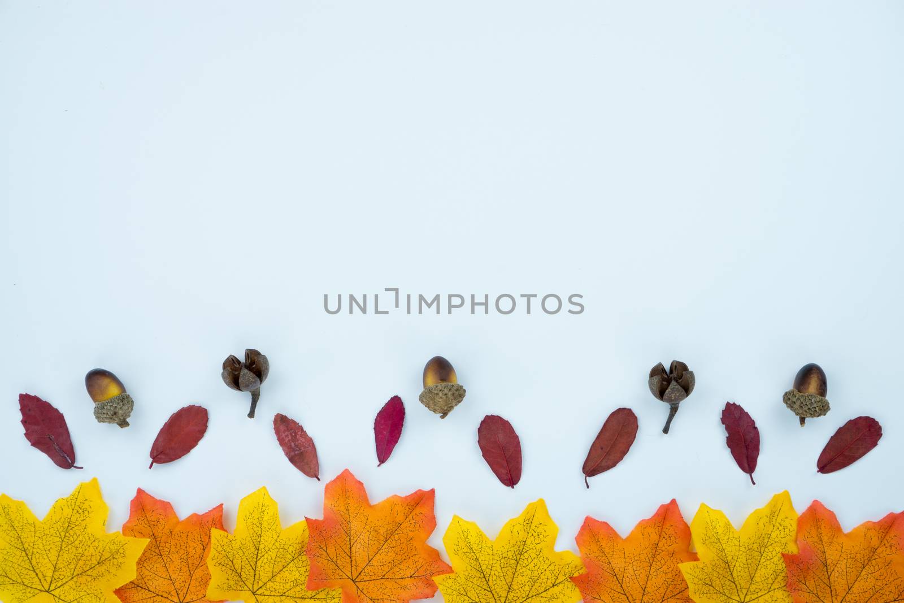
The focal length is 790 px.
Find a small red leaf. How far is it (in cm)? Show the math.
Pixel: (741, 438)
Edge pixels: (731, 402), (755, 485)
Size in the image = sqrt((755 - 731)**2 + (485 - 402)**2) = 86 px
Physical size ~ 4.4 cm
Distance from the camera = focal length * physical size / size in the image = 790 * 4.4 / 86 = 40.4 cm
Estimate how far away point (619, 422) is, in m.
0.41
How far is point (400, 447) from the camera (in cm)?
41.0
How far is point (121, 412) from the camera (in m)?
0.41
